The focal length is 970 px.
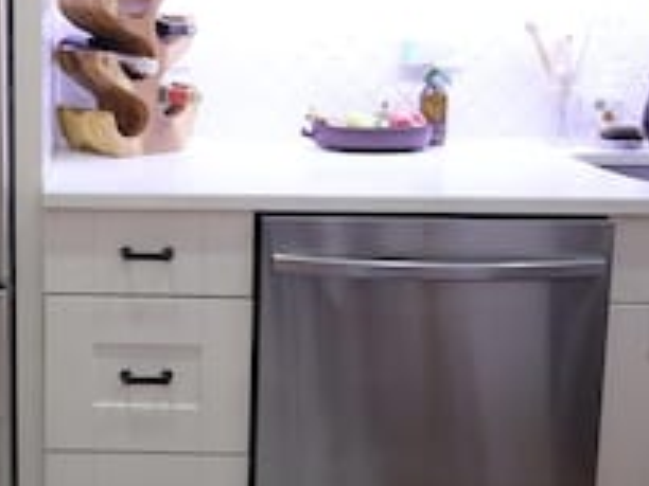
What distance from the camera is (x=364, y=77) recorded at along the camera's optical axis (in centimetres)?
235

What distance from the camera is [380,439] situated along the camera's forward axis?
191cm

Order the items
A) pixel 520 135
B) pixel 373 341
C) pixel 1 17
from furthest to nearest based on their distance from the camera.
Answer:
pixel 520 135
pixel 373 341
pixel 1 17

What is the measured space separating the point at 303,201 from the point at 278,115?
60 cm

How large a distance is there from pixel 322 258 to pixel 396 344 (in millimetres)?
209

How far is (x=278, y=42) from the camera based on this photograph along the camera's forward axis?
7.49ft

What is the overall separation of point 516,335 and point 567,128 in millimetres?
730

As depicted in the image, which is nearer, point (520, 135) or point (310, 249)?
point (310, 249)

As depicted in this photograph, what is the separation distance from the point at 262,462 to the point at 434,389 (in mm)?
336

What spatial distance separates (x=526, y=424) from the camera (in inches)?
77.2

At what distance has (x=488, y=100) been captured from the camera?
95.4 inches

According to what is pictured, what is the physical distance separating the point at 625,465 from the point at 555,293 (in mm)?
362

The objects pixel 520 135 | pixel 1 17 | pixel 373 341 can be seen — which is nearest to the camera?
pixel 1 17

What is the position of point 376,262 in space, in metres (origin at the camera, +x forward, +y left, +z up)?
(1.81, -0.08, -0.03)

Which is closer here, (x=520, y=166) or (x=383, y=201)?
(x=383, y=201)

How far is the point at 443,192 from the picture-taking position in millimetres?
1847

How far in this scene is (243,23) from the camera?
2.25 metres

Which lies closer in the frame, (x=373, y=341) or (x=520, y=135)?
(x=373, y=341)

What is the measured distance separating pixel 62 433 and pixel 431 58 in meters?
1.20

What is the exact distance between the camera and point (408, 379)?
1888 millimetres

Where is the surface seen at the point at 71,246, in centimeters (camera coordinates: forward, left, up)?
(172, 45, -1)

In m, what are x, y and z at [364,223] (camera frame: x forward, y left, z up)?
(1.80, -0.06, 0.04)

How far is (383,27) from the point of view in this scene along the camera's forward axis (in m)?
2.33
